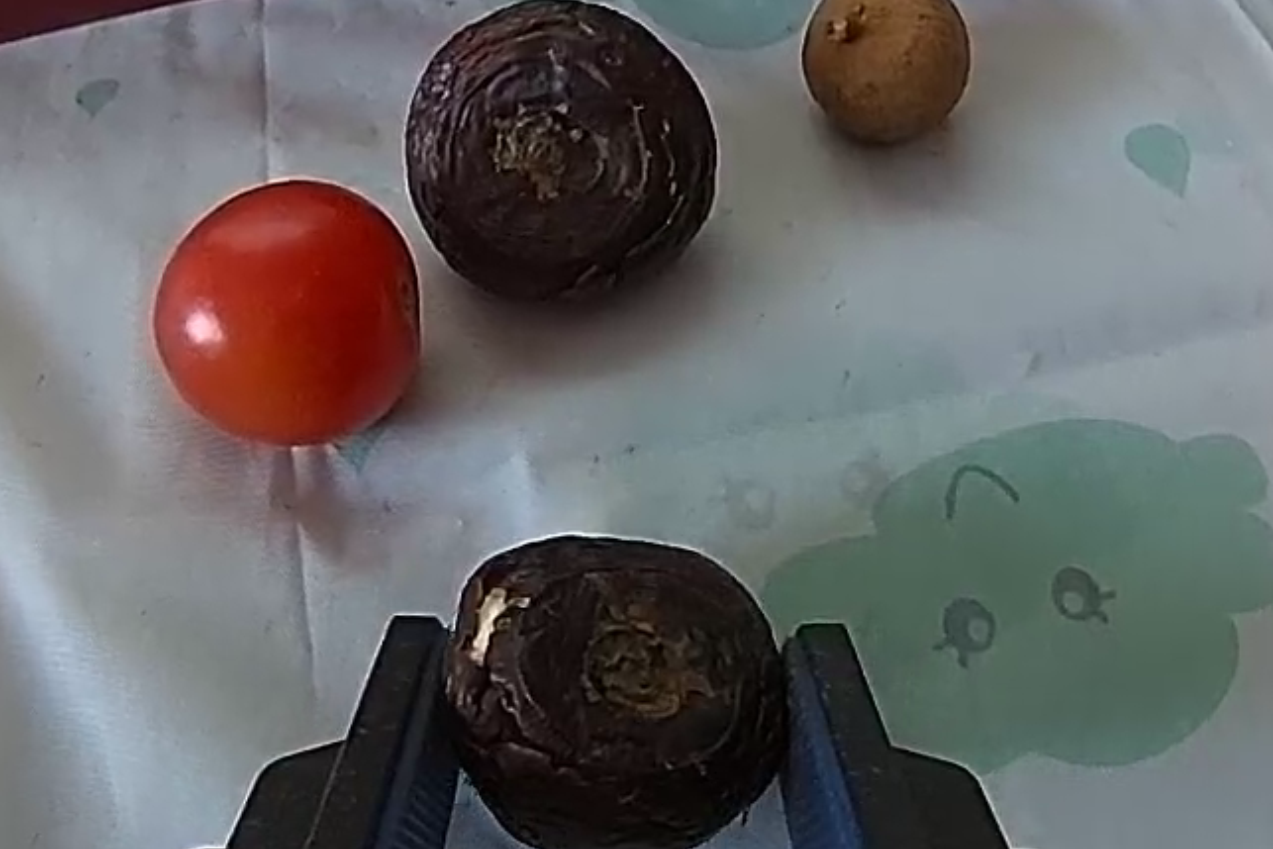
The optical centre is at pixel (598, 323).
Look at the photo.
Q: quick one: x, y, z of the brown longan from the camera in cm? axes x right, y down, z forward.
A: 3.7, -3.9, 16.1
